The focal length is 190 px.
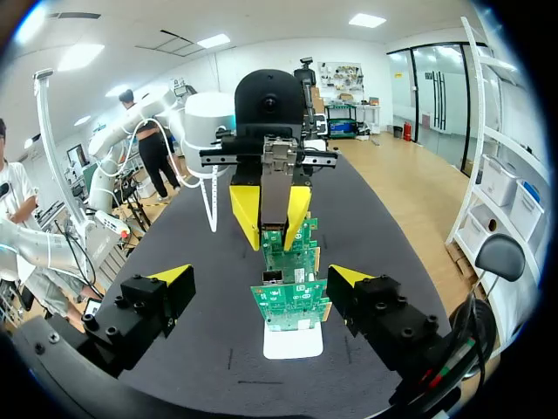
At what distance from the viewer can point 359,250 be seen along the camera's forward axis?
0.314m

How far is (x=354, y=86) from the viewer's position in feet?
10.829

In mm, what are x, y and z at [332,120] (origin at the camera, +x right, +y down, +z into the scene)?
(1397, -1785, 3506)

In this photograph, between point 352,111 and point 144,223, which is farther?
point 352,111

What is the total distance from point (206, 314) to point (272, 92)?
1.040 ft

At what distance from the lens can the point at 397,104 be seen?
3.236 m

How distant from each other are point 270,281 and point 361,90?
186.76 inches

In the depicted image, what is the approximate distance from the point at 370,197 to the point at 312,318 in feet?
1.286

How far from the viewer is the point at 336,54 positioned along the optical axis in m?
2.900

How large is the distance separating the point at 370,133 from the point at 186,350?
4.466 m

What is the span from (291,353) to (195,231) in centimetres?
37.0

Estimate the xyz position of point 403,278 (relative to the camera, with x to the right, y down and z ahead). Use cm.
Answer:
(23.2, 12.8, 23.2)

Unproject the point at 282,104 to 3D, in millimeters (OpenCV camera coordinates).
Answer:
(13, -89, 147)

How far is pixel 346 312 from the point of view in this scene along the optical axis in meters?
0.075

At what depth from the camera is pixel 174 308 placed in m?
0.073

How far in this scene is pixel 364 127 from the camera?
3.392 metres

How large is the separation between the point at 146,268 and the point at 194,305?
0.184 metres

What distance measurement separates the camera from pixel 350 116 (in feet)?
11.865

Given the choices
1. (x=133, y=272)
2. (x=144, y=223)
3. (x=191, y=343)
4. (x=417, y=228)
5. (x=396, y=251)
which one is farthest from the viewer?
(x=144, y=223)

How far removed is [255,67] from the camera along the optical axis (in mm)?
3184

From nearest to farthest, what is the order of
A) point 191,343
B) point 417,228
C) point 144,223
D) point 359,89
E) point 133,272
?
point 191,343, point 133,272, point 417,228, point 144,223, point 359,89

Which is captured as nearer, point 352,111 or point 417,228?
point 417,228

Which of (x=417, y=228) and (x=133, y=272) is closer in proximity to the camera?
(x=133, y=272)
